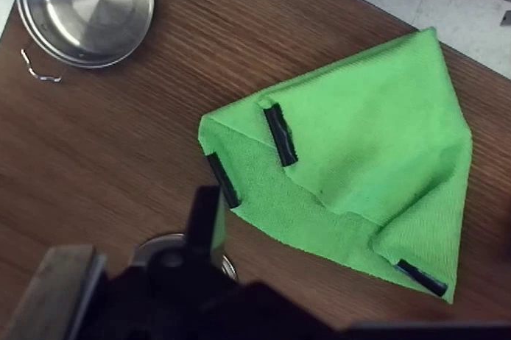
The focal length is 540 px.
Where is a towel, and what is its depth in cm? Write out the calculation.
Location: (337, 149)
Opposite edges: (311, 72), (392, 281)
Size in pixels = sqrt((392 - 311)**2 + (281 - 72)**2) = 224 px
Actual size ~ 17.8 cm
Distance = focal length * actual size / size in pixels = 540 * 17.8 / 224 = 42.9 cm
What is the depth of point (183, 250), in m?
0.12
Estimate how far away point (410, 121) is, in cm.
38.3
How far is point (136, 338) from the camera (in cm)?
11.4
